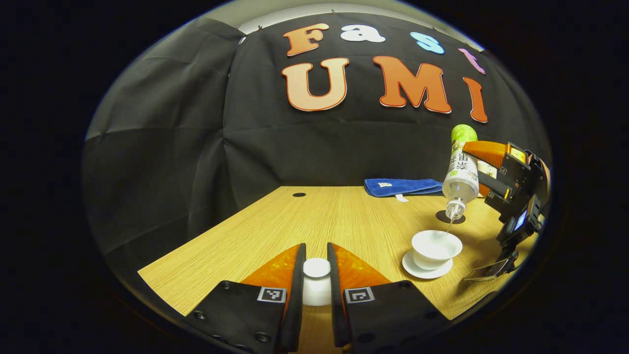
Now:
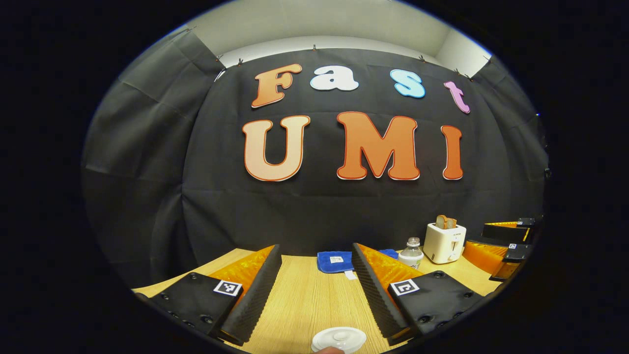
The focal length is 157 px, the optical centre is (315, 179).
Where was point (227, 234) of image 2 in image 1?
[272, 171]
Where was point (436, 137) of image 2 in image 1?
[460, 85]
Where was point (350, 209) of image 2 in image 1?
[394, 136]
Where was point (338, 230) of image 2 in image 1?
[384, 157]
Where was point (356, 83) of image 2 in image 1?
[382, 38]
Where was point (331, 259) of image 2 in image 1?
[380, 184]
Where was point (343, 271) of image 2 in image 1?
[394, 194]
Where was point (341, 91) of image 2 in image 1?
[371, 42]
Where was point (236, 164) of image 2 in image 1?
[278, 102]
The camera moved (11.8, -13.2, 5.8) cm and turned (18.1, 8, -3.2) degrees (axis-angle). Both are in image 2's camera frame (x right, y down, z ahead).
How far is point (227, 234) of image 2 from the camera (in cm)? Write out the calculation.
Same point in image 1: (272, 171)
Lens distortion: too large to triangulate
Estimated depth ≈ 64.6 cm
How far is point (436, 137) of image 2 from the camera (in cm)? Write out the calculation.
Same point in image 1: (460, 85)
Lens distortion: too large to triangulate
Estimated depth ≈ 54.9 cm
